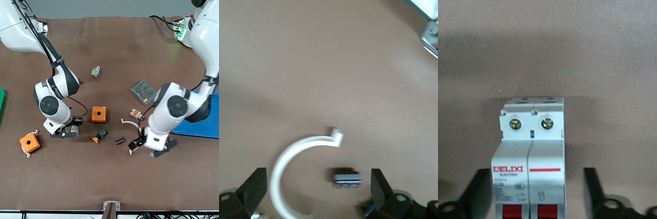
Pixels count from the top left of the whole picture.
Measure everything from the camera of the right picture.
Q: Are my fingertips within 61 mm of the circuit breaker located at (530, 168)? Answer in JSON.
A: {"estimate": true}
